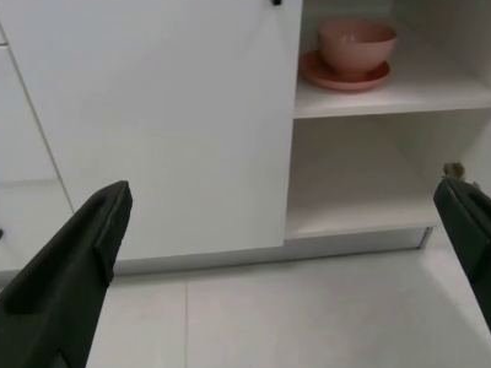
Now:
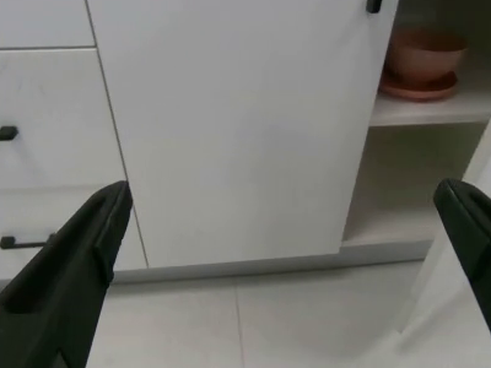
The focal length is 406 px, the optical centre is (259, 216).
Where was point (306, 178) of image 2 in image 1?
[237, 171]
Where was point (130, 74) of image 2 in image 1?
[44, 70]
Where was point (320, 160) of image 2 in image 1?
[249, 153]
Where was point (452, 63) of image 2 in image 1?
[384, 53]
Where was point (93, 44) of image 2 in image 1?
[4, 42]
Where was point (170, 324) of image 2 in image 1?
[116, 318]
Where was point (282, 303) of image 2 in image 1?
[230, 297]
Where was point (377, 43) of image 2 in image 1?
[287, 35]
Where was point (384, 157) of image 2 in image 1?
[339, 151]
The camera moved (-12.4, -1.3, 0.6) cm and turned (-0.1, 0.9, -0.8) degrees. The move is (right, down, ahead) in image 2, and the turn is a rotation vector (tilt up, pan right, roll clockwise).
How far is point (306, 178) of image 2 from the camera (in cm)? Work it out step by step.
Same point in image 1: (237, 171)
Lens distortion: small
Corrected for the turn = (237, 171) rotated by (0.1, -0.9, 0.8) degrees = (231, 170)
Parallax in x = 231 - 306 = -75 px
Pixels from centre = 231 - 259 = -28 px
Depth = (focal length * move right - pixels from centre * move ahead) / parallax = (406 * (-12.4) - (-28) * 0.6) / (-75) = (-5034.4 - (-16.8)) / (-75) = -5017.6 / (-75) = 66.9 cm
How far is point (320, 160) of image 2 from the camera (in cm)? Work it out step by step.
Same point in image 1: (249, 153)
Lens distortion: small
Corrected for the turn = (249, 153) rotated by (0.1, -0.9, 0.8) degrees = (243, 152)
Parallax in x = 243 - 320 = -77 px
Pixels from centre = 243 - 259 = -16 px
Depth = (focal length * move right - pixels from centre * move ahead) / parallax = (406 * (-12.4) - (-16) * 0.6) / (-77) = (-5034.4 - (-9.6)) / (-77) = -5024.8 / (-77) = 65.3 cm
